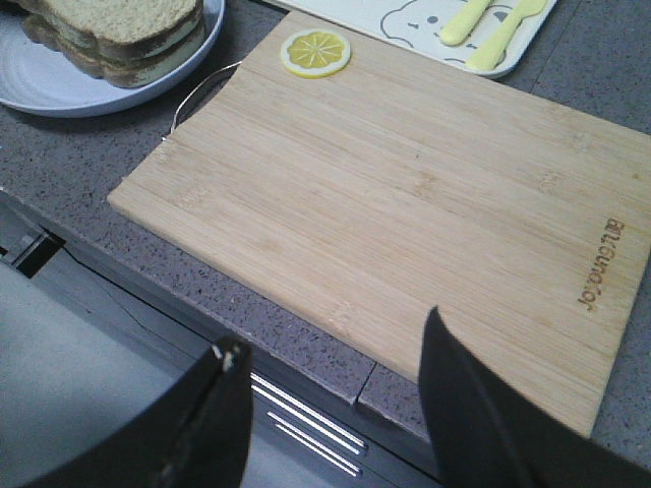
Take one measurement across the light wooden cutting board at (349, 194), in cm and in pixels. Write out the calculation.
Physical span ≈ 32.7 cm
Opposite edges: (174, 132), (634, 295)
Span in pixels = √((634 - 174)² + (295 - 132)²) = 488 px
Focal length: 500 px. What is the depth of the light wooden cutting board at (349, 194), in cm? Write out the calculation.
Depth = focal length · physical span / span in pixels = 500 · 32.7 / 488 = 33.5 cm
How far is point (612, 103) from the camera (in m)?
0.401
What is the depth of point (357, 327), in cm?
29.5
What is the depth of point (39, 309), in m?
1.258
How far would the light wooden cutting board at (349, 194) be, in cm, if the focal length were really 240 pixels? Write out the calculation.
Depth = focal length · physical span / span in pixels = 240 · 32.7 / 488 = 16.1 cm
